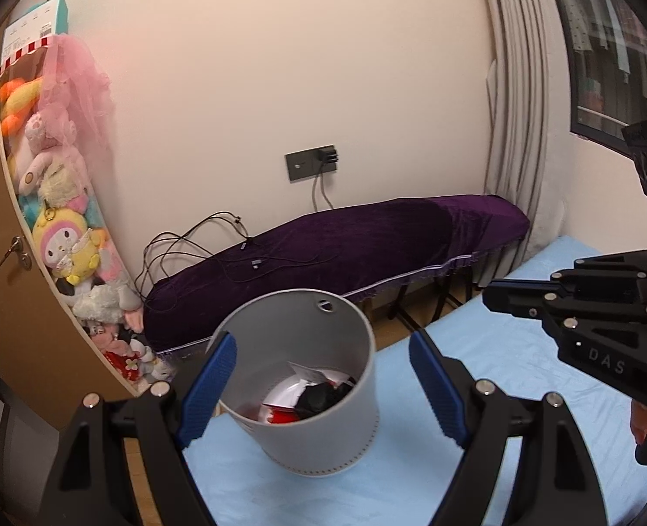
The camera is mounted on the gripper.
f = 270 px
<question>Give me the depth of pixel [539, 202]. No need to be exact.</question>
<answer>Pixel [539, 202] is at a depth of 895 mm.</answer>
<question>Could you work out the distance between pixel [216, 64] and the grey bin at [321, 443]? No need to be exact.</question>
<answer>Between pixel [216, 64] and the grey bin at [321, 443], the distance is 897 mm.</answer>
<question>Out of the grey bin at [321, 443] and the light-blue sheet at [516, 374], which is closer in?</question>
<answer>Of the grey bin at [321, 443] and the light-blue sheet at [516, 374], the camera is closer to the grey bin.</answer>
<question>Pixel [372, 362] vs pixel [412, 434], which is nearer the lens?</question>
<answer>Comparing pixel [372, 362] with pixel [412, 434], the nearer to the camera is pixel [372, 362].</answer>
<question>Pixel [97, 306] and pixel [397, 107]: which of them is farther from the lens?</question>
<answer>Seen from the camera, of pixel [97, 306] and pixel [397, 107] the further one is pixel [397, 107].</answer>
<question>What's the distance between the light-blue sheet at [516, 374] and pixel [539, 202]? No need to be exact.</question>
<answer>In the real scene, the light-blue sheet at [516, 374] and pixel [539, 202] are separated by 862 mm, point to point.</answer>
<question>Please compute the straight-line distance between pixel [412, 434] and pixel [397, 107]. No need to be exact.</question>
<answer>The 3D distance between pixel [412, 434] and pixel [397, 107] comes to 1002 mm.</answer>
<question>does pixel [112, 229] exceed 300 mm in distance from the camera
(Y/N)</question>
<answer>Y.</answer>
